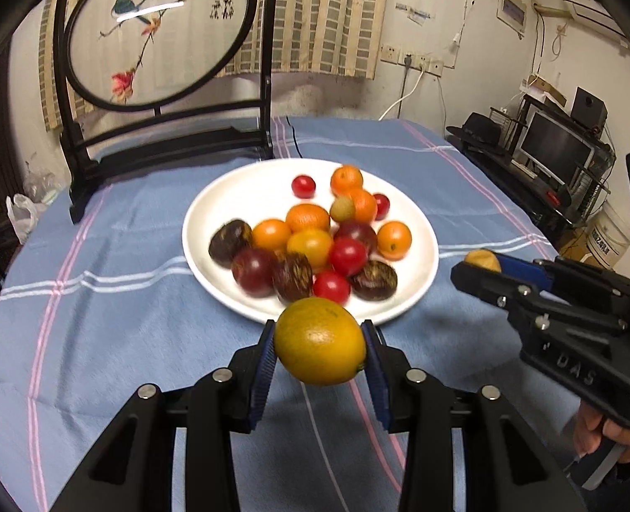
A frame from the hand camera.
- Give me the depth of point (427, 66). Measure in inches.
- It's about 35 in away.
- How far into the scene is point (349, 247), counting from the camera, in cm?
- 20 cm from the camera.
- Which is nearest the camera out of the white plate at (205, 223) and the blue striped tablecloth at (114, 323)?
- The blue striped tablecloth.
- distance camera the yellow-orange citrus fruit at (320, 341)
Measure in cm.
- 9 cm.
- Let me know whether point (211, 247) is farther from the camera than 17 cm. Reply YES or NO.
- YES
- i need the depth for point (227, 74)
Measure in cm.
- About 70 cm from the camera.
